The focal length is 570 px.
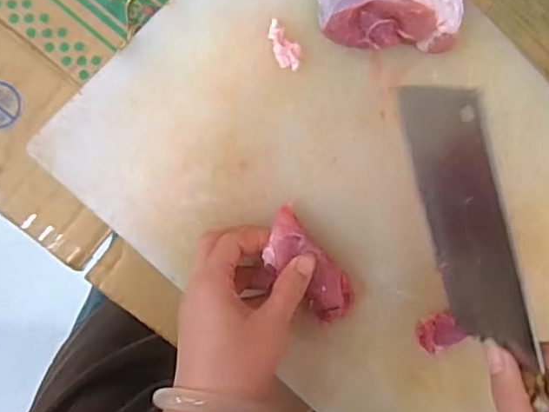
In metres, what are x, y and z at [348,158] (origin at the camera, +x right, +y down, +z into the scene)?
(0.058, -0.037, 0.427)

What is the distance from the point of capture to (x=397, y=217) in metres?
0.43

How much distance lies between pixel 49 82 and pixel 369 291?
0.939 feet

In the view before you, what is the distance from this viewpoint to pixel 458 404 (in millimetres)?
449

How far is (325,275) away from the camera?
15.63 inches

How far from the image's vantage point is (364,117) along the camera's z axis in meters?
0.42

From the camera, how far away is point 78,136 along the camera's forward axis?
407mm

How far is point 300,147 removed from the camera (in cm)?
42.4

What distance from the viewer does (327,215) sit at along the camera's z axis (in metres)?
0.43

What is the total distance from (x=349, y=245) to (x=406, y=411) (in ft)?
0.47

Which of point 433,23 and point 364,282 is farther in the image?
point 364,282

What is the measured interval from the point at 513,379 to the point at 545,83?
22.7 centimetres

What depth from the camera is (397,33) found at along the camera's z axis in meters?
0.40

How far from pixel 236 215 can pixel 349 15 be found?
167mm

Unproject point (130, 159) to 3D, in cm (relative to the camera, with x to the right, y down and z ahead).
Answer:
(-10.3, -3.5, 41.2)

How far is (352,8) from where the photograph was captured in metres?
0.37

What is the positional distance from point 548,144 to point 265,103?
8.91 inches

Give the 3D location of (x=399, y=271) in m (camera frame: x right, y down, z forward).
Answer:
(0.098, 0.050, 0.440)

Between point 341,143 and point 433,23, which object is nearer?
point 433,23

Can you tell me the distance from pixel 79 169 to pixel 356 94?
0.690 ft
